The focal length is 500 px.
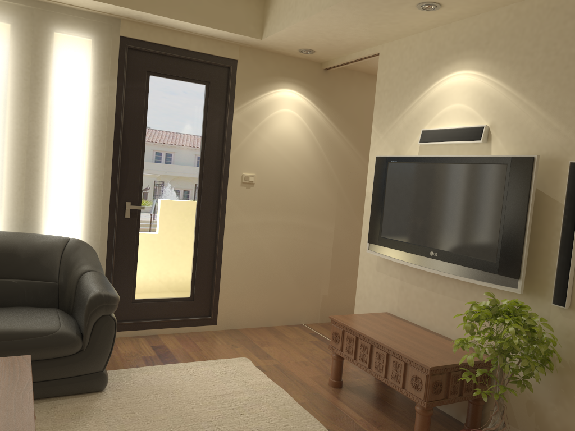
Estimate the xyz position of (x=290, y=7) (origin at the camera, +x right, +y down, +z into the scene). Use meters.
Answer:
(0.02, -1.58, 3.78)

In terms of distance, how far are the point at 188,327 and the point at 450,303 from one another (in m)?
2.33

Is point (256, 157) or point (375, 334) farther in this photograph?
point (256, 157)

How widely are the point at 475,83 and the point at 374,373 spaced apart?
1.96 m

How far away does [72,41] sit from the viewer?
149 inches

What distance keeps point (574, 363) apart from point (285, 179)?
9.54 ft

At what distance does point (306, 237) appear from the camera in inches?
196

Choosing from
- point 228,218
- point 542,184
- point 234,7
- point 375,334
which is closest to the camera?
point 542,184

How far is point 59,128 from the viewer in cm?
380

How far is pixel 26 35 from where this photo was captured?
364 centimetres

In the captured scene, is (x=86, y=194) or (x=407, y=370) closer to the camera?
(x=407, y=370)

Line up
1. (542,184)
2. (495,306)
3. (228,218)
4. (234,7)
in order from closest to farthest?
(495,306) → (542,184) → (234,7) → (228,218)

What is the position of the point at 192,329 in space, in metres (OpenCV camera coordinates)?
(-0.86, 1.03, 4.49)

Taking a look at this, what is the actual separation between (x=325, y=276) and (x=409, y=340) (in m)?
2.01

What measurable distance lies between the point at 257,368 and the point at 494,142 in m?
2.31

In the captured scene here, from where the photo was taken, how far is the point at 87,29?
12.5 ft

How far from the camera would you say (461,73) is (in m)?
3.30

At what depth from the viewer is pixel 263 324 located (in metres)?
4.84

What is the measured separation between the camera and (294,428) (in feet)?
9.52

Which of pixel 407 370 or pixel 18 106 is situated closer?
pixel 407 370

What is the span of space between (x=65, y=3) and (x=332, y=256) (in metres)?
3.24

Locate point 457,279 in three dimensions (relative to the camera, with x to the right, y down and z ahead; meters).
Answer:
(1.06, 0.40, 3.12)

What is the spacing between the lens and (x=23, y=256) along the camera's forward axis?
342 centimetres
